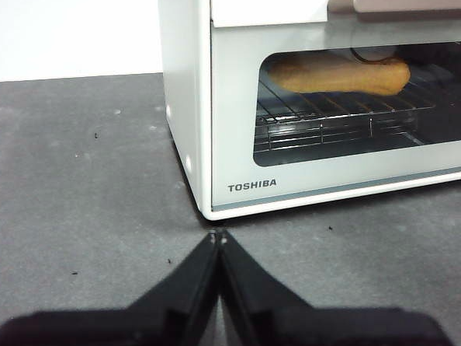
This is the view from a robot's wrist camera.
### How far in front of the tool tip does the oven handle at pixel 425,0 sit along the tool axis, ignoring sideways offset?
0.140 m

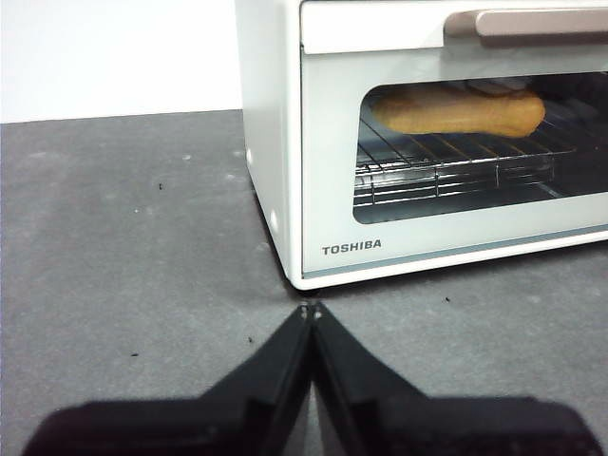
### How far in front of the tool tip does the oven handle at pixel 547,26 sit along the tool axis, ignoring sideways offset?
0.139 m

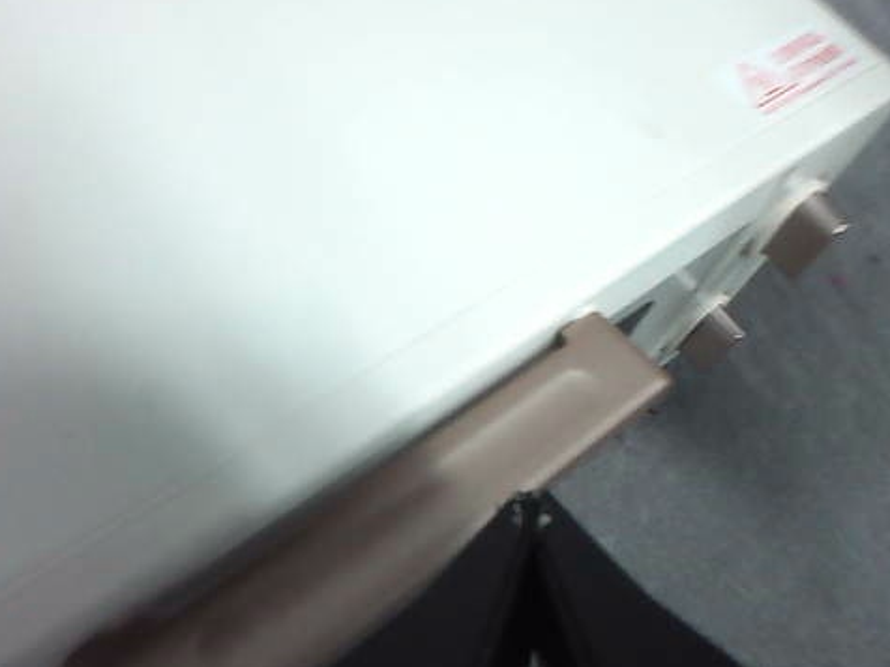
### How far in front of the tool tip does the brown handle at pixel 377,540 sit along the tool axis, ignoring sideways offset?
0.038 m

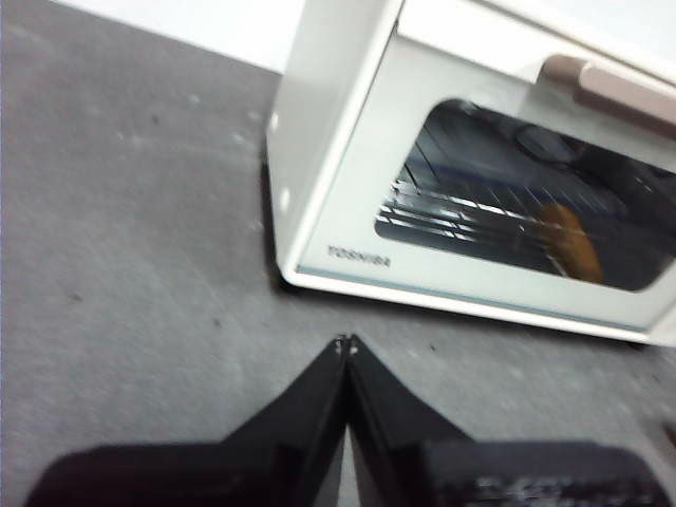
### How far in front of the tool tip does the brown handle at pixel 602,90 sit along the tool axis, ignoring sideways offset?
0.130 m

